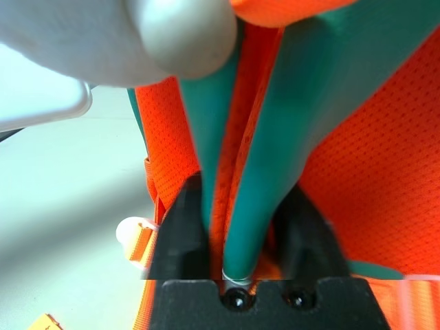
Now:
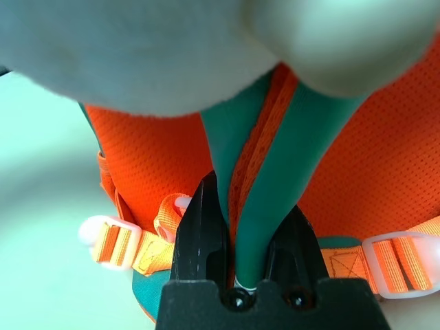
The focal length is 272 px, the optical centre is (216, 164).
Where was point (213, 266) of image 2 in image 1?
on the gripper
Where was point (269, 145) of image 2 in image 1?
moved
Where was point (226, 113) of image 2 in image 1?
moved
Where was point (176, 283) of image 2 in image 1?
on the gripper
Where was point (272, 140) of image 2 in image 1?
moved
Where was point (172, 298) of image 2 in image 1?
on the gripper
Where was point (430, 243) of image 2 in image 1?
out of view
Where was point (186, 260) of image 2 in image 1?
on the gripper
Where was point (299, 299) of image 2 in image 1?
on the gripper
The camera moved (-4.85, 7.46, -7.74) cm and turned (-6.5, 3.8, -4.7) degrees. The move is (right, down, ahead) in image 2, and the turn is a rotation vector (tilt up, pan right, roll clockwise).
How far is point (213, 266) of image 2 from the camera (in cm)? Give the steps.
Match in image 1: it moves with the camera, so can't triangulate
Estimated depth ≈ 7.5 cm
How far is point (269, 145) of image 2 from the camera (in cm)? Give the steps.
Match in image 1: it moved, so can't triangulate
Estimated depth ≈ 6.7 cm
